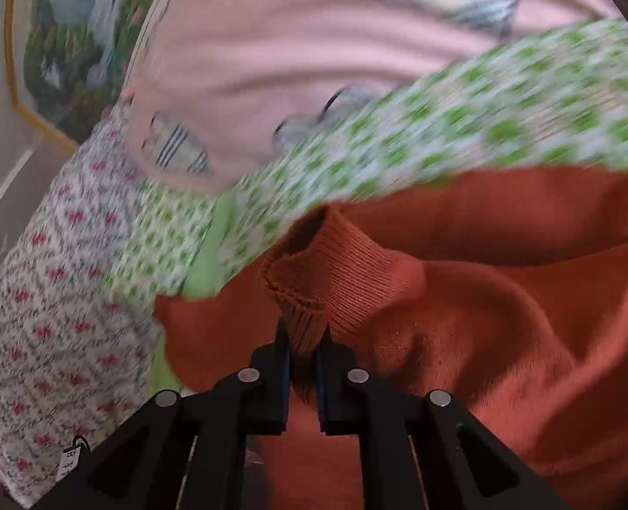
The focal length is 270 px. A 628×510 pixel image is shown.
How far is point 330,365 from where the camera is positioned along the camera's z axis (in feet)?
0.26

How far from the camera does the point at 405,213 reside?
0.20 meters

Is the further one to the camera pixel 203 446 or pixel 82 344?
pixel 82 344

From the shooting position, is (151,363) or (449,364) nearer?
(449,364)

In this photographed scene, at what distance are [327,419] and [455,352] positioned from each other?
0.219ft

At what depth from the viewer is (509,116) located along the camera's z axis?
0.17 metres

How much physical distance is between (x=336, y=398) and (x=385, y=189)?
0.23m

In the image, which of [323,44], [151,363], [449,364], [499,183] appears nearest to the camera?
[449,364]

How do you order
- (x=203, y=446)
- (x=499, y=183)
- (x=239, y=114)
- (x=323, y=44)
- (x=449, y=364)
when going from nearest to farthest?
(x=203, y=446) < (x=449, y=364) < (x=499, y=183) < (x=323, y=44) < (x=239, y=114)

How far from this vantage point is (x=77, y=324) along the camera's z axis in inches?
16.78

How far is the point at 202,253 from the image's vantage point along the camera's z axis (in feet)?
1.91

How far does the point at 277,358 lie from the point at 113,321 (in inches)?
26.10

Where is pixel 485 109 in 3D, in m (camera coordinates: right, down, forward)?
(0.168, -0.140, 0.193)

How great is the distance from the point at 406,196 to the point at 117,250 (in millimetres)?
669

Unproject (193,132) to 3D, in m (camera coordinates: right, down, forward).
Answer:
(-0.223, -0.231, 0.431)

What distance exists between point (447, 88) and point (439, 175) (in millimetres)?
119

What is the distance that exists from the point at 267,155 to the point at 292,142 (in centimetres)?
6.4

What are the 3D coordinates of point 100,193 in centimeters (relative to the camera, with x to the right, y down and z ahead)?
(-53.2, -15.7, 50.4)

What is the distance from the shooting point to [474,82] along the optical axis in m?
0.21

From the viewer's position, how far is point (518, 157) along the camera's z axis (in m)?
0.16

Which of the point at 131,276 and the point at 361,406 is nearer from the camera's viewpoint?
the point at 361,406

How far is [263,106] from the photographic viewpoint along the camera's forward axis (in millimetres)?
354

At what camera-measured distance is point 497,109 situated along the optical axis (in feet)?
0.60
